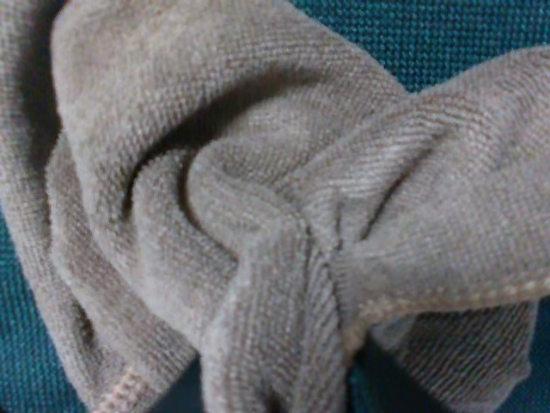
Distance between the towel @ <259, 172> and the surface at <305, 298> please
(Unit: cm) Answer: 2.9 cm
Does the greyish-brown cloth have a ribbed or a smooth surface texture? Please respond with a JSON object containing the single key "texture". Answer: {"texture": "ribbed"}
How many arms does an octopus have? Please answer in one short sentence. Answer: An octopus has eight arms.
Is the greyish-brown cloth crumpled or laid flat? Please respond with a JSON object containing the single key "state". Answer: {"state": "crumpled"}
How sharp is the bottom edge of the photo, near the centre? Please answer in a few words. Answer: Blurry and out of focus
